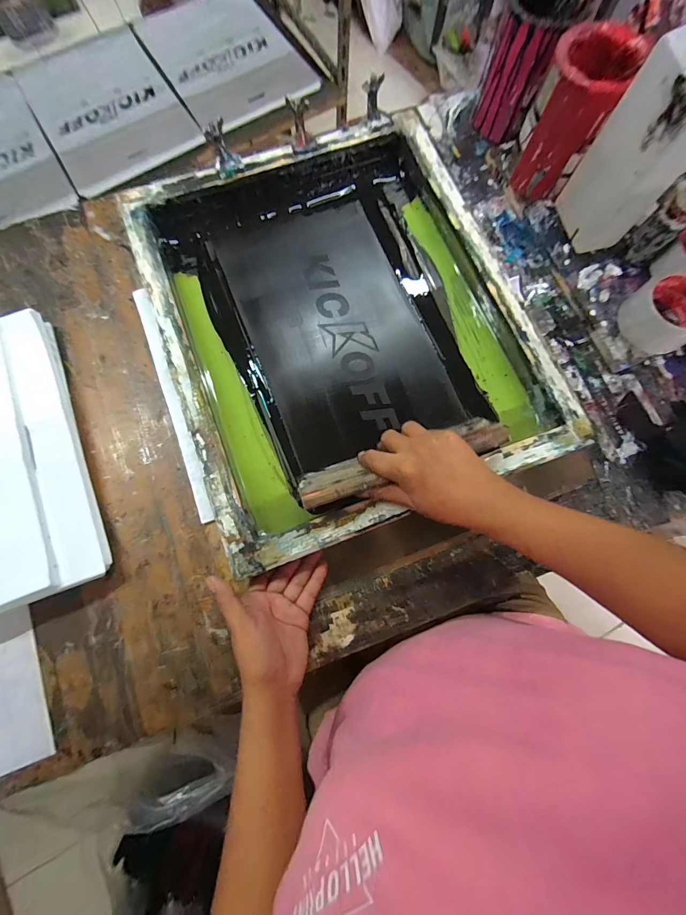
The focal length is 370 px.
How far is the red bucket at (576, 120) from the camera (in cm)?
50.4
